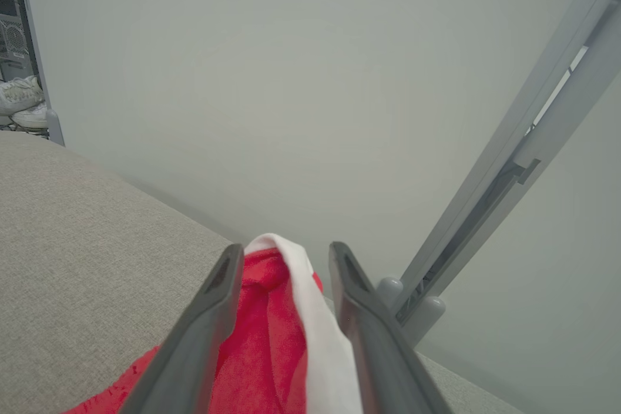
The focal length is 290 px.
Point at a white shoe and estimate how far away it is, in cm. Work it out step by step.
Location: (9, 97)
Endpoints: (3, 82), (13, 113)
Size in the image = sqrt((13 - 3)**2 + (113 - 82)**2) = 33 px
Actual size ~ 9.9 cm
Distance from the camera = focal length * actual size / size in the image = 290 * 9.9 / 33 = 87.0 cm
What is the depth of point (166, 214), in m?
0.321
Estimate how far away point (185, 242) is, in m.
0.287
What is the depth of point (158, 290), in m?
0.228
